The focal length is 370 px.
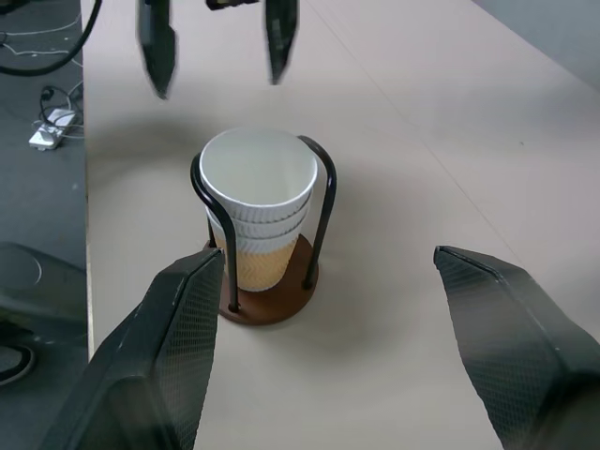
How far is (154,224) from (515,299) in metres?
0.32

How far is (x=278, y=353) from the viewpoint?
0.28 metres

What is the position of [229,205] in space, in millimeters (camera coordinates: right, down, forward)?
(-37, -11, 208)

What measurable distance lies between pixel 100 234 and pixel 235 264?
0.495 ft

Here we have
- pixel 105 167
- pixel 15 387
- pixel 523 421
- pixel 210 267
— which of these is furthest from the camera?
pixel 15 387

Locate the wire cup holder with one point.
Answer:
(327, 202)

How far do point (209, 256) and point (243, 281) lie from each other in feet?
0.65

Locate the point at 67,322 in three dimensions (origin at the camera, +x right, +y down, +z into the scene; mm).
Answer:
(-276, 118, 442)

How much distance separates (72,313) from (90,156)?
7.89 inches

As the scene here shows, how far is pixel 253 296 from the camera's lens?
298 mm

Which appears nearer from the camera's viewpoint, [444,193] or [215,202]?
[215,202]

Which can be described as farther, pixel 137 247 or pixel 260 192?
pixel 137 247

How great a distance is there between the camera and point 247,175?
22.4 centimetres

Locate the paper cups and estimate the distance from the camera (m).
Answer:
[258, 202], 0.217 m

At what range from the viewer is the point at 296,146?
0.24 metres

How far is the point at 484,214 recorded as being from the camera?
39.5 cm

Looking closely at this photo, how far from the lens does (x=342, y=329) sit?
0.970 ft

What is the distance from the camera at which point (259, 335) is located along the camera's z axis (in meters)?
0.29

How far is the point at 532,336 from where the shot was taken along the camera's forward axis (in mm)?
64
